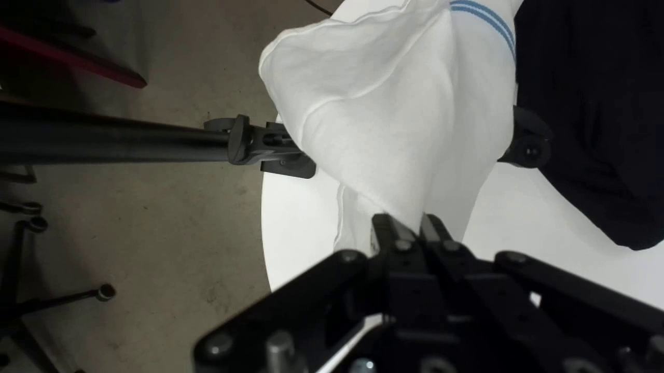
Question: quick check: pixel (242, 296) or pixel (18, 93) closer to cam? Answer in a sentence.
Answer: That's pixel (242, 296).

Question: How far apart, point to point, are pixel (202, 145) and pixel (159, 212)? Tell me briefly.
Answer: About 1.31m, straight-line.

Question: Camera-to-pixel (202, 145) range? Tell me briefly.
Answer: About 0.30m.

Question: Estimate depth: pixel (46, 247). Answer in a sentence.
Answer: Its depth is about 1.59m.

Question: For this image, determine the depth of pixel (273, 145). Answer in a sentence.
Answer: Pixel (273, 145) sits about 0.33m away.

